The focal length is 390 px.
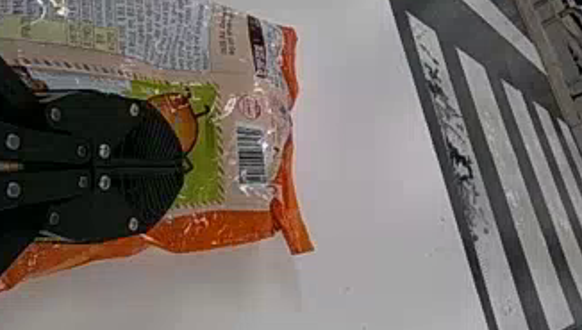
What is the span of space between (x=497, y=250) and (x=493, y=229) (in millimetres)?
147

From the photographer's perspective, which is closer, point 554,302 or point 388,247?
point 388,247

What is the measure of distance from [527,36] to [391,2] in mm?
4229

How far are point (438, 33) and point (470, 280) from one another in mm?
2959

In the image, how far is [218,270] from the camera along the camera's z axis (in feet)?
0.81

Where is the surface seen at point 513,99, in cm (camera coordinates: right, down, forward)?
(223.3, -66.4, 380.3)

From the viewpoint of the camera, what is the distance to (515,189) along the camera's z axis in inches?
114.47

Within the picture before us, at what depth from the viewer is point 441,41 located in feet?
9.81

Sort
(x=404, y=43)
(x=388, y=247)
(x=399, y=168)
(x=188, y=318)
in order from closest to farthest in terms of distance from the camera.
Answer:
(x=188, y=318), (x=388, y=247), (x=399, y=168), (x=404, y=43)

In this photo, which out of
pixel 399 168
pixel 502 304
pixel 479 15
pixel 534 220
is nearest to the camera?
pixel 399 168

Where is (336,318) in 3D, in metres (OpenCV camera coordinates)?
(0.035, 0.117, 0.295)

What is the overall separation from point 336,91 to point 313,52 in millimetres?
48

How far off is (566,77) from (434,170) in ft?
23.04

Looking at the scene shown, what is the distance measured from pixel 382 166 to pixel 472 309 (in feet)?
0.63

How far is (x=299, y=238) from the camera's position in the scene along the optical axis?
28.9cm

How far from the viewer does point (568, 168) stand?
436.7 centimetres

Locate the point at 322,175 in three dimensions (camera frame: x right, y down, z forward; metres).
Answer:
(0.028, 0.010, 0.345)

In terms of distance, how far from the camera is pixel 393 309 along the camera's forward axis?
0.34 m

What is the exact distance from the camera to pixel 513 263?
2.41 m

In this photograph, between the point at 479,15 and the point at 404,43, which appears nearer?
the point at 404,43

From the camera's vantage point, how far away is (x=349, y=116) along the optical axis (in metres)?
0.41

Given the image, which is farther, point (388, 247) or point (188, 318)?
point (388, 247)

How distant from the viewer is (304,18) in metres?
0.42
